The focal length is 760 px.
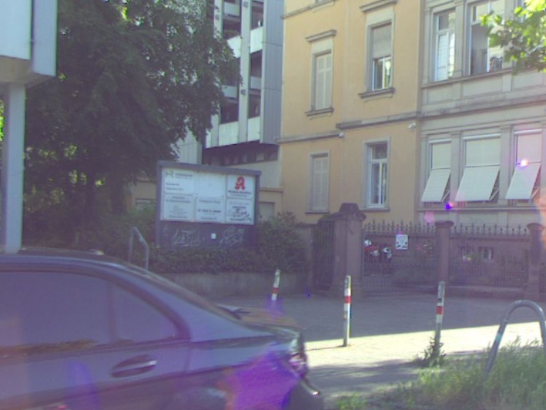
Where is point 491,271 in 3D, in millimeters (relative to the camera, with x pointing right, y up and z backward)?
(6301, -1832, -21376)

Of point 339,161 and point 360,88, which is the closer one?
point 360,88

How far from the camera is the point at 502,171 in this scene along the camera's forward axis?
21.7m

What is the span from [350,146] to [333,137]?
2665mm

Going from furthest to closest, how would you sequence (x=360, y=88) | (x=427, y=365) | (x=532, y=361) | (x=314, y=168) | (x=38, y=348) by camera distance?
(x=314, y=168) → (x=360, y=88) → (x=427, y=365) → (x=532, y=361) → (x=38, y=348)

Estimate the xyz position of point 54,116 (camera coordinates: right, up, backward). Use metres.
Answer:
(-6.16, 2.39, -22.88)

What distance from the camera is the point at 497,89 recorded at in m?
21.9

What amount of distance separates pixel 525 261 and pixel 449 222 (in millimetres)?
2799

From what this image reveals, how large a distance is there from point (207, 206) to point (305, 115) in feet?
49.4

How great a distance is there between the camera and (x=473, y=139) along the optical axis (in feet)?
74.9

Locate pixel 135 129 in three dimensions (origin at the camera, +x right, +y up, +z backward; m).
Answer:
(-3.65, 1.95, -21.41)

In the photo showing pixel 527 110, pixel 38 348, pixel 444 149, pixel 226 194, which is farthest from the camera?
pixel 444 149

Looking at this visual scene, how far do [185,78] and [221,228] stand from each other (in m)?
5.67

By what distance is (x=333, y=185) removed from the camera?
97.7 feet

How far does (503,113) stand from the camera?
853 inches

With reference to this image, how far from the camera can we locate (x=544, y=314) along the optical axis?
21.6 feet

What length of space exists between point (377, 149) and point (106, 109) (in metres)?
10.0

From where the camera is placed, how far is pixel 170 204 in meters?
16.6

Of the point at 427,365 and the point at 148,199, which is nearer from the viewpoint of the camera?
the point at 427,365

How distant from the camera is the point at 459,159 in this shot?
75.8ft

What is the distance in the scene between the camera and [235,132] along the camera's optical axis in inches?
2030

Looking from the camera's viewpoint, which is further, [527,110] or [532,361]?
[527,110]

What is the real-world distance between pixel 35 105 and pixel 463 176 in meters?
13.1
